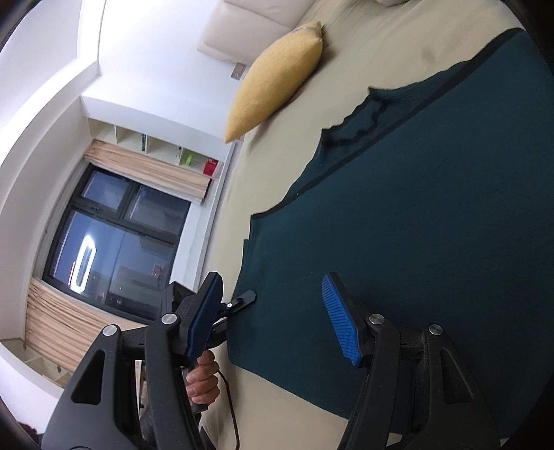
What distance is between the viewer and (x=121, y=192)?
7.182 feet

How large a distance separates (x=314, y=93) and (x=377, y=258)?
344mm

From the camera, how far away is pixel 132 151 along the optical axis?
2110 mm

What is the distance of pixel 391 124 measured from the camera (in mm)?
143

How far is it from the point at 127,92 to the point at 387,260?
8.112ft

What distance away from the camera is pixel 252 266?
0.949 ft

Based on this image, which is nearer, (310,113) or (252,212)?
(310,113)

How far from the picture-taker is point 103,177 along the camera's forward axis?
6.866 feet

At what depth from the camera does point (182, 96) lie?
177.9 centimetres

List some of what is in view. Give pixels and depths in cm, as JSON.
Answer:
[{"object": "flat-lying garment", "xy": [433, 208], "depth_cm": 10.0}]

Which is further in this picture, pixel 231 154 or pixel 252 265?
pixel 231 154

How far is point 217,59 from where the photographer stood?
4.523ft

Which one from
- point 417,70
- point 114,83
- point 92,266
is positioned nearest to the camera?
point 417,70

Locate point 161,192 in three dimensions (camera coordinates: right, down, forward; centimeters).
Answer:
(-138.5, -39.6, 243.5)

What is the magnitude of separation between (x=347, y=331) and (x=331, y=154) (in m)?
0.186

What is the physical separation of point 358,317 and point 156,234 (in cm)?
268.2

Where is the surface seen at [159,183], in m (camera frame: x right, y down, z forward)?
(-1.309, -0.465, 2.239)

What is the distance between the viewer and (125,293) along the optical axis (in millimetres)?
1977
